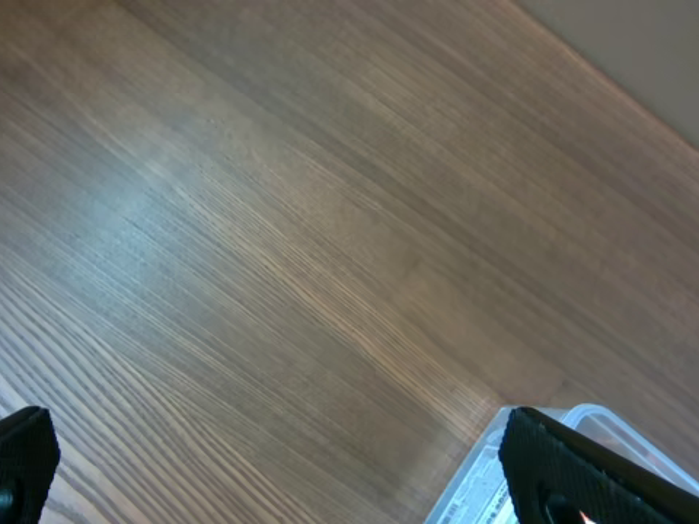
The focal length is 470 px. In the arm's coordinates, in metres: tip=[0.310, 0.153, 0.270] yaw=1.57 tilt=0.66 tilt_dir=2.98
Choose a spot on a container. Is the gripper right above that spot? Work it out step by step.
Container: at (475, 502)
Where the gripper would land: (237, 376)
Error right in the image ≈ 0.194 m
Error up in the image ≈ -0.100 m
Image right, in the arm's axes = (cos(yaw), sin(yaw)) = (cos(1.57), sin(1.57)) = (0.001, 1.000)
Image up, in the arm's axes = (-sin(yaw), cos(yaw)) = (-1.000, 0.001)
Move = error right * image right + error up * image up = 0.194 * (0.001, 1.000) + (-0.100) * (-1.000, 0.001) = (0.100, 0.194) m
Goal = tip + move = (0.310, 0.153) + (0.100, 0.194) = (0.410, 0.347) m
Distance to move = sqrt(0.100^2 + 0.194^2) = 0.218 m
Lined up (within 0.02 m)? 0.218 >= 0.02, so no
